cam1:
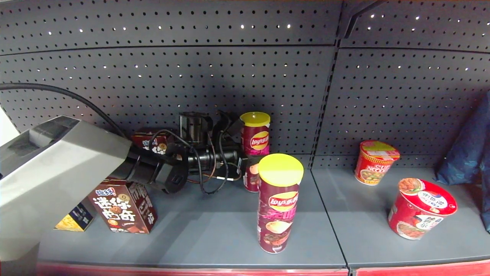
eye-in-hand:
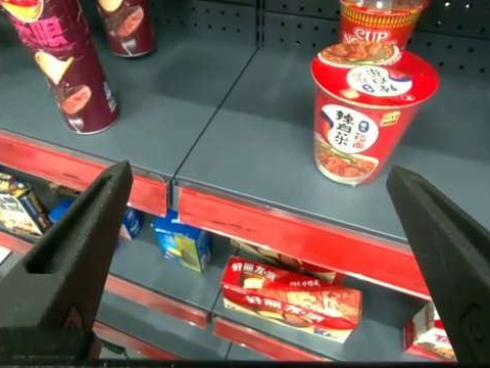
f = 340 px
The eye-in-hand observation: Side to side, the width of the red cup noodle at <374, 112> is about 9.4 cm.
